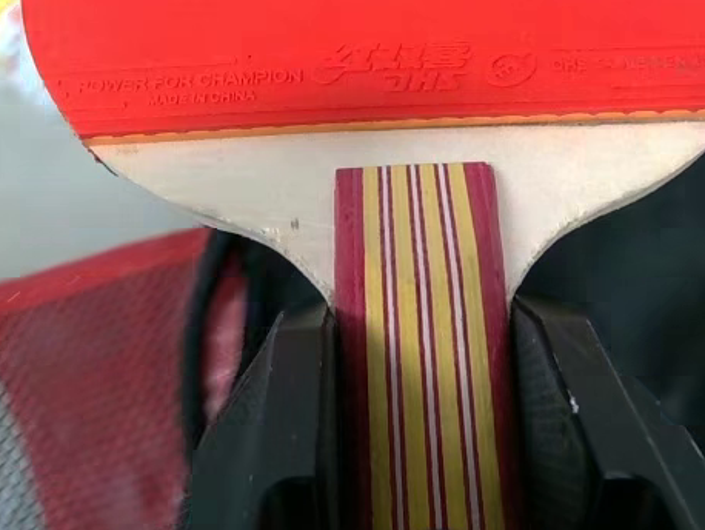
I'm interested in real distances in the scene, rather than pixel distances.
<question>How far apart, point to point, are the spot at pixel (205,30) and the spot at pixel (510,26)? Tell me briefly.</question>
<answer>About 2.0 inches, straight-line.</answer>
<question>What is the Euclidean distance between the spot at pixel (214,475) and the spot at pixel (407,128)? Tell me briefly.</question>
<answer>Looks like 2.4 inches.</answer>
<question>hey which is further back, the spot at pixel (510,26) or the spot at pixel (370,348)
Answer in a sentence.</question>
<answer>I'd go with the spot at pixel (510,26).</answer>
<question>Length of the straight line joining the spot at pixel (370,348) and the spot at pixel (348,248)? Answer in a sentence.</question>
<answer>I'd say 0.6 inches.</answer>
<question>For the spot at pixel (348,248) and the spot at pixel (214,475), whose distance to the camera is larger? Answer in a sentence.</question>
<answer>The spot at pixel (348,248) is further away.</answer>
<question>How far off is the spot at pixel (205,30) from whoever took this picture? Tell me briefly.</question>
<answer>Close to 4.0 inches.</answer>
